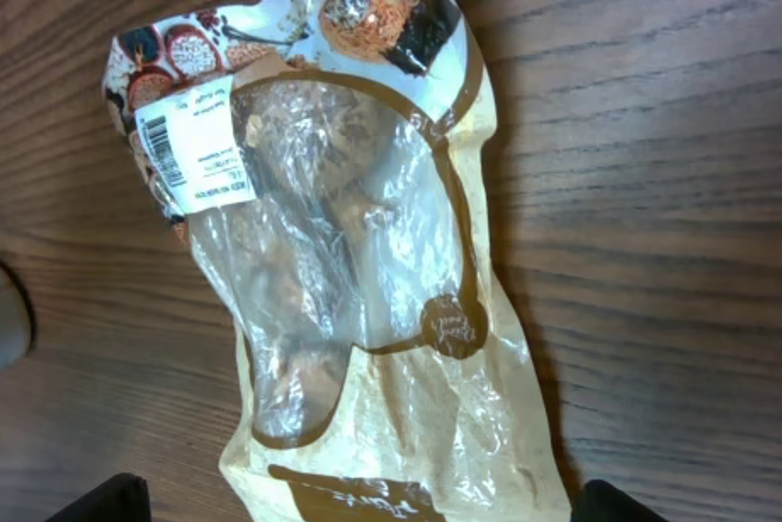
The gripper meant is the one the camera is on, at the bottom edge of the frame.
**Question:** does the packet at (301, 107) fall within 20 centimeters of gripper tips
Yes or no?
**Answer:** Yes

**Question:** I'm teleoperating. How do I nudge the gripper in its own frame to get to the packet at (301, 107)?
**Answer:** Left 2.2 centimeters; up 5.6 centimeters; forward 9.7 centimeters

